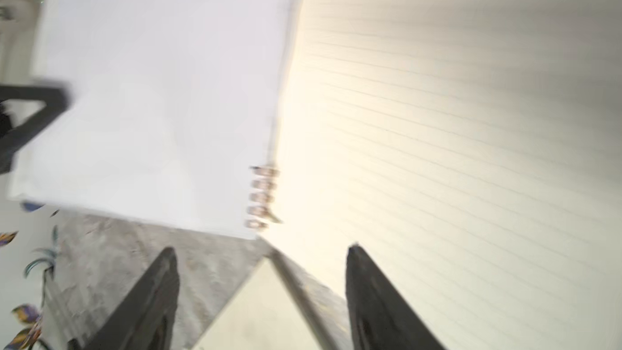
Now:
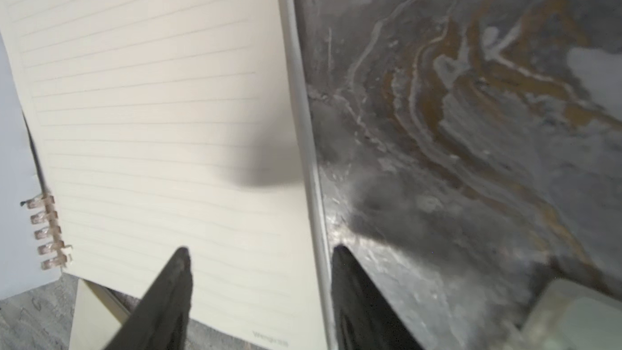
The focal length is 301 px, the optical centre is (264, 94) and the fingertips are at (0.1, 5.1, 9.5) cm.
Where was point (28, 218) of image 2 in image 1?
[251, 180]
